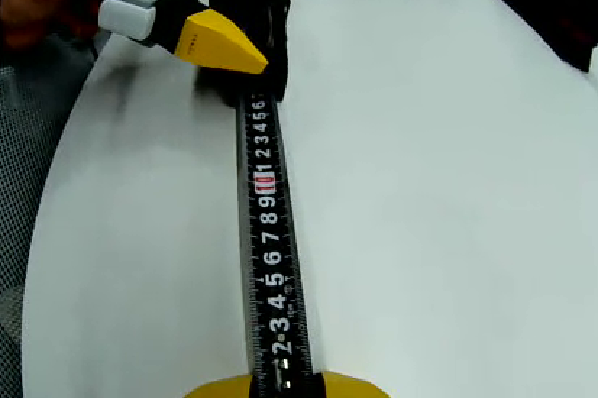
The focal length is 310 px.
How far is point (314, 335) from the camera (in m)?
0.13
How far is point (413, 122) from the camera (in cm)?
18.4
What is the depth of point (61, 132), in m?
0.21
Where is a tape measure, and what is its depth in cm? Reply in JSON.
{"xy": [281, 363], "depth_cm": 10.7}
